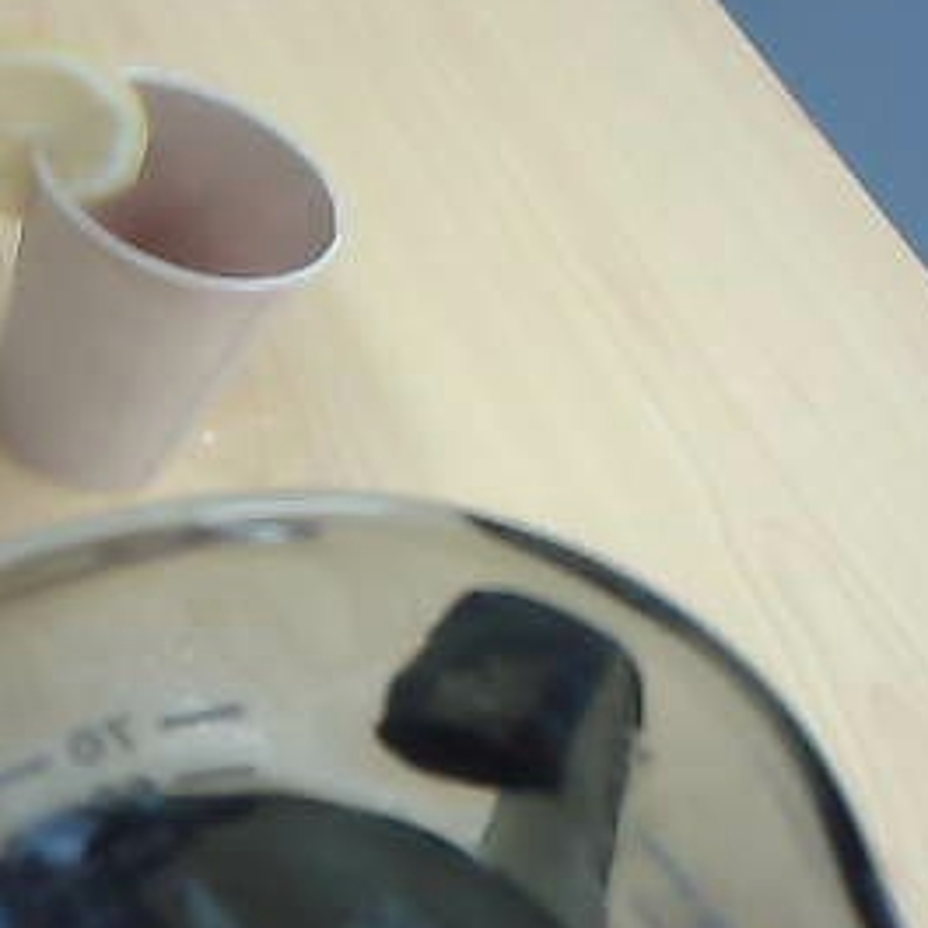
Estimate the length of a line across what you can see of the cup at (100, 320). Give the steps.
Actual size ≈ 10.5 cm
Endpoints: (5, 436), (264, 123)
Size in the image = √((264 − 5)² + (436 − 123)²) = 406 px
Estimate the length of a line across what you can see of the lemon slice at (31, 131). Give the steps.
Actual size ≈ 3.4 cm
Endpoints: (31, 43), (31, 187)
Size in the image = 187 − 43 = 144 px
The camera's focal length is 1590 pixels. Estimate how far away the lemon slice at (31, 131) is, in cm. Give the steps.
Distance from the camera = focal length × actual size ÷ size in the image = 1590 × 3.4 ÷ 144 = 37.5 cm
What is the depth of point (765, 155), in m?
0.719
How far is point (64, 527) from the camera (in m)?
0.399
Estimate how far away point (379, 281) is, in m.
0.537
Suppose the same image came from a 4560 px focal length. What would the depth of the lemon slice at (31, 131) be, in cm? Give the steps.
Distance from the camera = focal length × actual size ÷ size in the image = 4560 × 3.4 ÷ 144 = 107.7 cm
